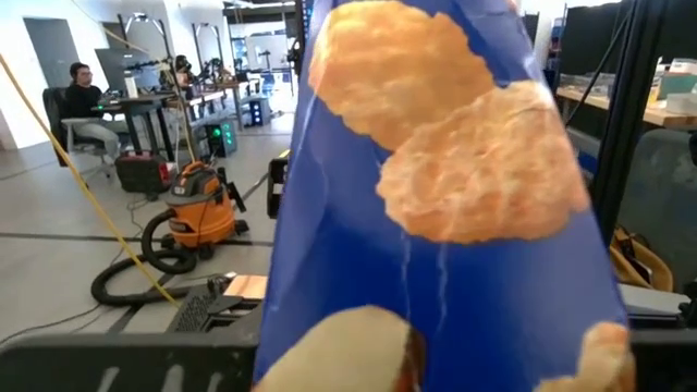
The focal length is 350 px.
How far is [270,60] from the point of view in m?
5.11

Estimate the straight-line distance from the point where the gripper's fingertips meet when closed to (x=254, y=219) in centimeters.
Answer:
299.5

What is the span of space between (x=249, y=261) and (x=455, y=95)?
2499mm

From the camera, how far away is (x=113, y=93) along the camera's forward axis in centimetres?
362.1

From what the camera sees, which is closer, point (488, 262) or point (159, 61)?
point (488, 262)

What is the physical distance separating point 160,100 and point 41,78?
2014 millimetres

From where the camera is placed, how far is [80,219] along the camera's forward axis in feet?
10.01

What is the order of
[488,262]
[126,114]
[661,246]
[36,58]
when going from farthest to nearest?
[36,58] → [126,114] → [661,246] → [488,262]

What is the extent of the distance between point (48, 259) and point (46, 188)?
173.4 cm

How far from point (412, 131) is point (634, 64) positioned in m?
0.58

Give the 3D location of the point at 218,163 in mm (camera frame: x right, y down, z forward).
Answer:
(-1548, -411, 4093)

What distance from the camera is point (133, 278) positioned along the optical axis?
2.25 metres

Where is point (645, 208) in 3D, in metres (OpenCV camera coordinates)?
(0.999, 0.032, 1.185)

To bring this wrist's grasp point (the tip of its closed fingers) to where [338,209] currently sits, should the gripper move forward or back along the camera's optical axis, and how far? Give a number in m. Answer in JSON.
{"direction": "back", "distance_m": 0.045}

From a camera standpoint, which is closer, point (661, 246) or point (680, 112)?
point (661, 246)

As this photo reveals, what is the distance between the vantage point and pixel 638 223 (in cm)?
117.5

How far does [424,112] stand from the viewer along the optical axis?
6.9cm

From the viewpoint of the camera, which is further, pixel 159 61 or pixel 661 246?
pixel 159 61

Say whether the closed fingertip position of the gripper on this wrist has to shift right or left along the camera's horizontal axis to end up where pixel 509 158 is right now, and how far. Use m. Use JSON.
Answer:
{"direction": "right", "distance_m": 0.019}

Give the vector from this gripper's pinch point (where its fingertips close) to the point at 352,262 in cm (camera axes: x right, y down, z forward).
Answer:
(-1.0, -0.8, -4.8)

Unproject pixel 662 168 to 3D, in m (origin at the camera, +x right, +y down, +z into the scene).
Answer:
(1.058, -0.105, 1.185)

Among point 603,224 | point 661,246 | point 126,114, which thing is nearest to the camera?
point 603,224

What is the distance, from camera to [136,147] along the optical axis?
11.895ft

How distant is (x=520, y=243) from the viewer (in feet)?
0.20

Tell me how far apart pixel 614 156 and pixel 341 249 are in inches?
24.37

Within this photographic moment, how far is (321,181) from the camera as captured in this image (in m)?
0.07

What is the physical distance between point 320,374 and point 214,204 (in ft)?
8.54
